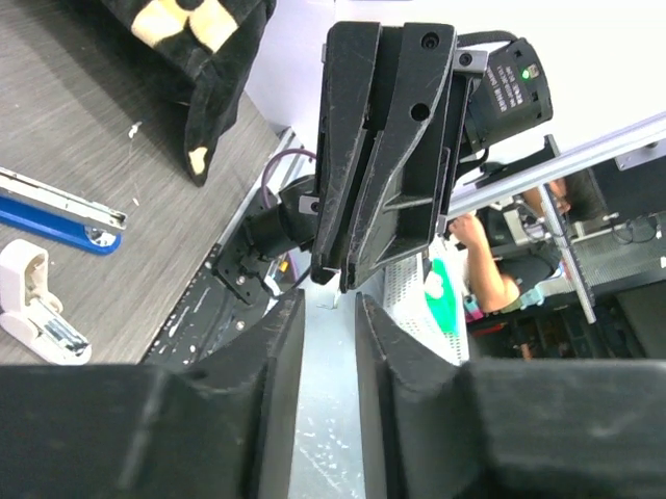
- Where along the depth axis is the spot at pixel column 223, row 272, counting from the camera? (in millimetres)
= 478
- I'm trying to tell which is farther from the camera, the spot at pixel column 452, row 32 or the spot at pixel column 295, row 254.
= spot at pixel column 295, row 254
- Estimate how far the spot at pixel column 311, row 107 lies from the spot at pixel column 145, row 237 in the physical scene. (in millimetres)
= 458
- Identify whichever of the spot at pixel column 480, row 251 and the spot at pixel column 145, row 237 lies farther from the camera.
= spot at pixel column 480, row 251
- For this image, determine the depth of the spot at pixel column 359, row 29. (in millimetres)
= 180
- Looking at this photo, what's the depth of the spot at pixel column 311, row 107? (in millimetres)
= 760
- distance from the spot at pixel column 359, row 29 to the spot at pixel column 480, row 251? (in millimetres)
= 1338
